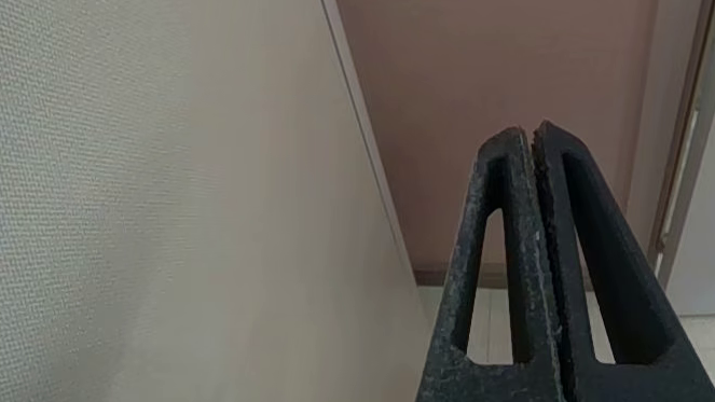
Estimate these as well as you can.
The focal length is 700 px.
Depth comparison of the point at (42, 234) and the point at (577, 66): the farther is the point at (577, 66).
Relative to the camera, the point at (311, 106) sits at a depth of 439 mm.
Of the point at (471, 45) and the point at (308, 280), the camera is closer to the point at (308, 280).
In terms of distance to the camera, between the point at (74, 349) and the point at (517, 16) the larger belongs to the point at (517, 16).
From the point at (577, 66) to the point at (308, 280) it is 323 mm.
